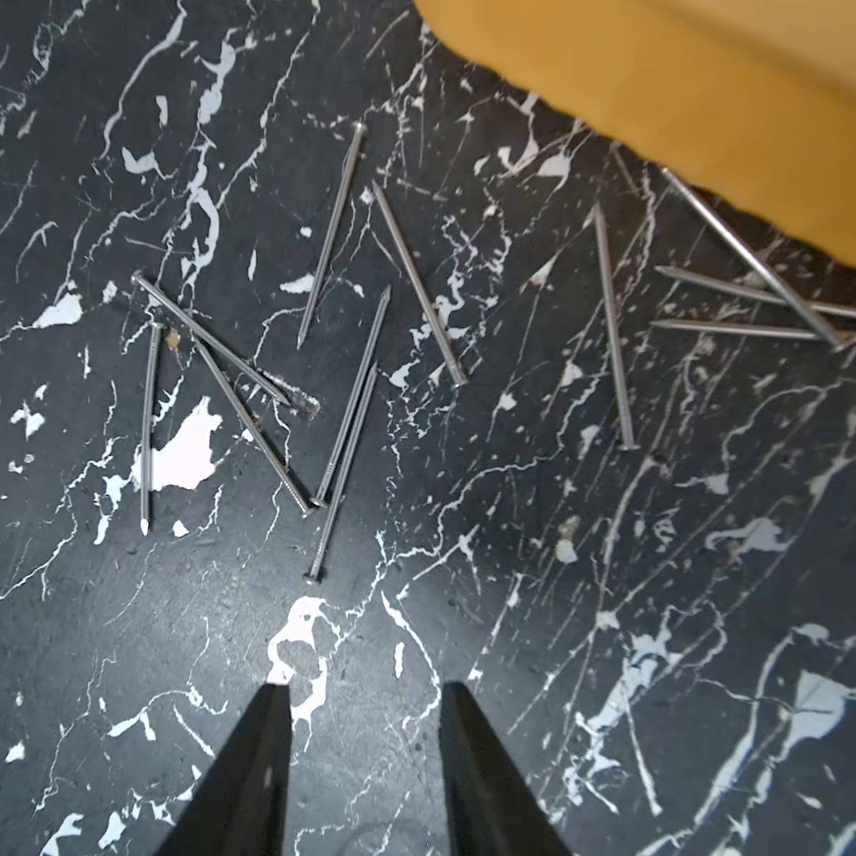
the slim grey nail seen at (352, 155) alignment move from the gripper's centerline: 0.6 cm left / 9.4 cm up.
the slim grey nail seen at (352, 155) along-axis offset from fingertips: 13.0 cm.
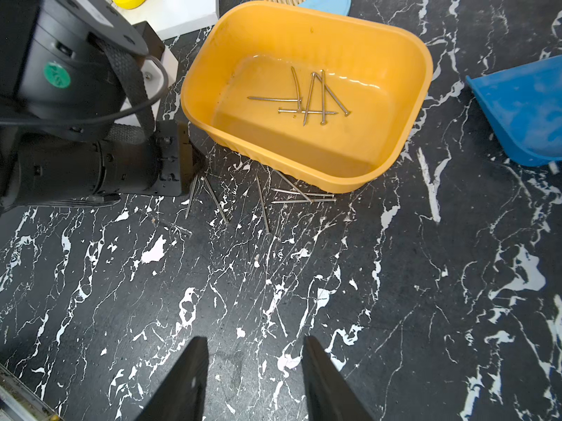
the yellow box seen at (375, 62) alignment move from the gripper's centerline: 13.5 cm right / 11.1 cm up.
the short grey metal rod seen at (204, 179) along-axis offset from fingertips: 24.5 cm.
